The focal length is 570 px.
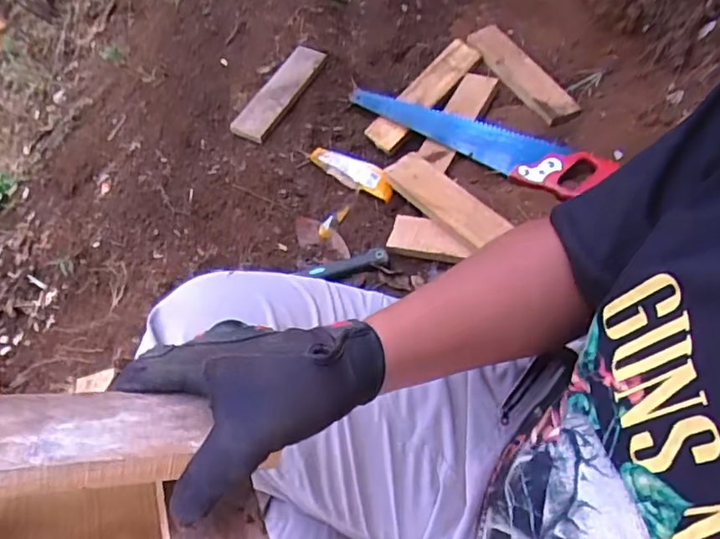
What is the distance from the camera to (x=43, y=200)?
131.4 cm

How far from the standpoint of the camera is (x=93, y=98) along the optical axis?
1.368 m

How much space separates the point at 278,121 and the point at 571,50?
1.683ft

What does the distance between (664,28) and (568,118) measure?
0.183 meters

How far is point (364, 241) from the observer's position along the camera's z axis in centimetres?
88.0

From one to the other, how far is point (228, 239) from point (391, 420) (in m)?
0.500

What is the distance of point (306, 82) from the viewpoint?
1062 mm

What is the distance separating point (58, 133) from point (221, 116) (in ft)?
1.841

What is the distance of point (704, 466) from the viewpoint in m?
0.261

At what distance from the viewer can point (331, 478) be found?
0.515 metres

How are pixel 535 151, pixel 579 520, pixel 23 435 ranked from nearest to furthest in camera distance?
1. pixel 23 435
2. pixel 579 520
3. pixel 535 151

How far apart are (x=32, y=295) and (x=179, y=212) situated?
438mm

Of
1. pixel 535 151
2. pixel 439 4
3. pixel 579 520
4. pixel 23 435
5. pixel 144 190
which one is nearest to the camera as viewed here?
pixel 23 435

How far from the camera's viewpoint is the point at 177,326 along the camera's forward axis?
0.518 m

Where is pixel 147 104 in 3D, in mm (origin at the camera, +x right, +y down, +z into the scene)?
(-434, -338, 1163)

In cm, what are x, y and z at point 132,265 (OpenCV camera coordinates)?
(-36.2, -0.6, 90.6)

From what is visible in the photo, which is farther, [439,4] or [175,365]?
[439,4]

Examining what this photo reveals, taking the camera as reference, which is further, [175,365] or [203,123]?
[203,123]

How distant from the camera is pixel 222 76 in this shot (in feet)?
3.622

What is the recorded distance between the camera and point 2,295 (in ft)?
3.783

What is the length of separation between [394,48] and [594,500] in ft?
3.015

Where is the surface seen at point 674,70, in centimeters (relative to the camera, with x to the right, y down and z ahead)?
(47.1, -29.8, 85.2)

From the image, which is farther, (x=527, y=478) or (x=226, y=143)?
(x=226, y=143)
